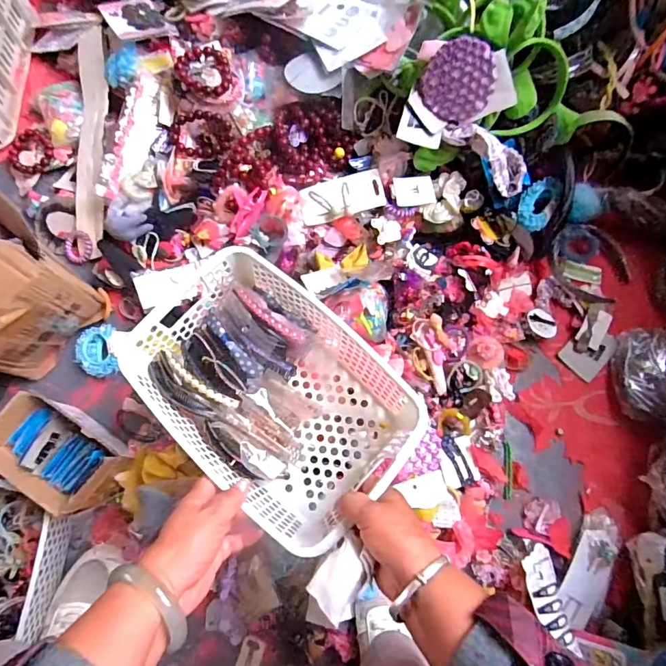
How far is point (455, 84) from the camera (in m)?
0.60
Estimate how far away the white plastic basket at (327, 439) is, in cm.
49.7
